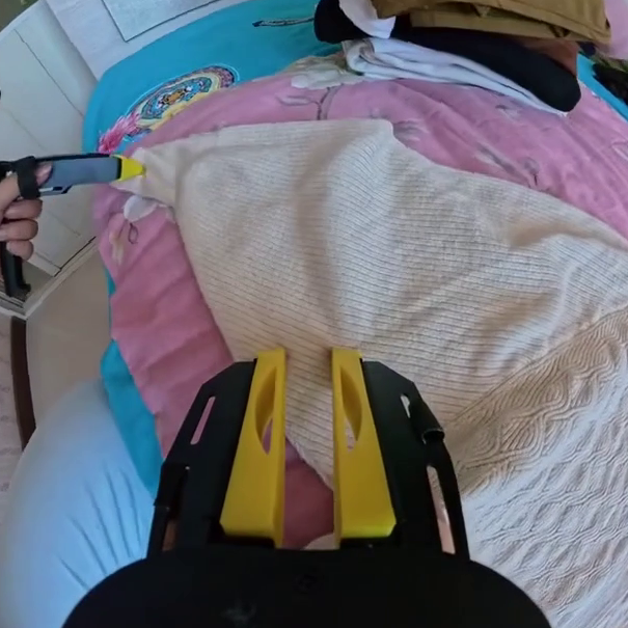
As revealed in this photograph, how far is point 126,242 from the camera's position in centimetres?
24.3

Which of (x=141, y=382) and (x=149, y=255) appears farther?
(x=149, y=255)

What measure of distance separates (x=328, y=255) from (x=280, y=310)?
0.043 metres

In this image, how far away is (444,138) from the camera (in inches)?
9.26

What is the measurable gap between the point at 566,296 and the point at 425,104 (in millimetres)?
246

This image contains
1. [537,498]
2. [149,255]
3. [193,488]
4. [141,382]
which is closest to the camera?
[193,488]

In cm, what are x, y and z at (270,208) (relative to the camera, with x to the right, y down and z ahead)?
(-3.0, -7.4, 19.8)

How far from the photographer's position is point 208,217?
206 mm

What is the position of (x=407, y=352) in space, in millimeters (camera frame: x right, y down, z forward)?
(50, 20, 152)

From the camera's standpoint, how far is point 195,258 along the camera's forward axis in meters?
0.196

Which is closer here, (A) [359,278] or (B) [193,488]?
(B) [193,488]

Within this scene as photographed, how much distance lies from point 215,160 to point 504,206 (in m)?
0.235

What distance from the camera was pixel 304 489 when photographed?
13.6 cm

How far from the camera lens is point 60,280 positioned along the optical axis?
1095mm

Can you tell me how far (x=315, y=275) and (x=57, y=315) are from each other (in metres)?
1.468

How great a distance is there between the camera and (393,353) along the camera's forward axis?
5.99 inches

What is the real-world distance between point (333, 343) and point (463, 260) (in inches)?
3.87

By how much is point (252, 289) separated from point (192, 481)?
0.126 m

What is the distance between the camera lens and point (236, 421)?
0.080 metres

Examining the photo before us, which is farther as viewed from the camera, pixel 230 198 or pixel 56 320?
pixel 56 320

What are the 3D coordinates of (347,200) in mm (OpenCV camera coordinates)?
(22, -75, 186)

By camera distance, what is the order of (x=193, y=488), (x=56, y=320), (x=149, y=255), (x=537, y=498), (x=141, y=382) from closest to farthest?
(x=193, y=488) < (x=537, y=498) < (x=141, y=382) < (x=149, y=255) < (x=56, y=320)

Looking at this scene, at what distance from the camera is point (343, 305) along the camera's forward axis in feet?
0.523
